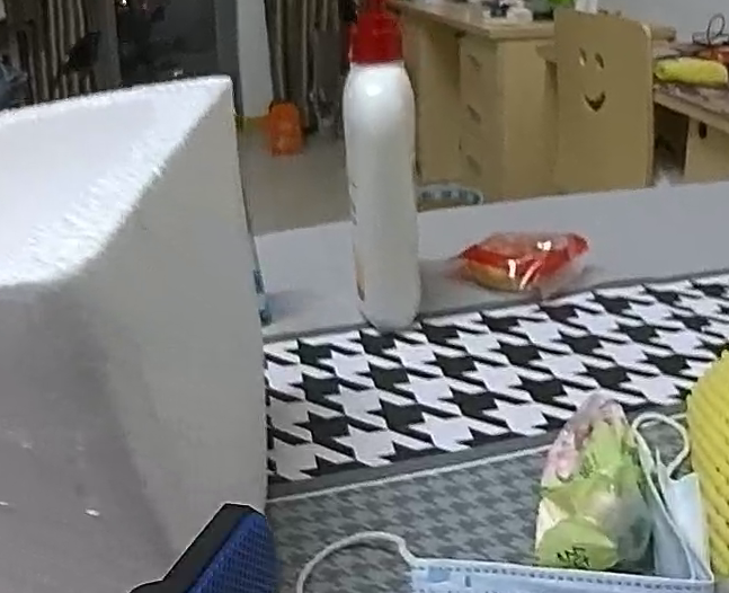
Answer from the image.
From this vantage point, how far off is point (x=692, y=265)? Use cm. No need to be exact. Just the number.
44
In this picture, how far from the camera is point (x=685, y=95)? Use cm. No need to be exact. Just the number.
95
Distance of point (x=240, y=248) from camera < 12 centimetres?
no
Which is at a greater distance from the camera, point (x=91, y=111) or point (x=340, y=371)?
point (x=340, y=371)
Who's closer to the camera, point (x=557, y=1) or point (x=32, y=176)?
point (x=32, y=176)
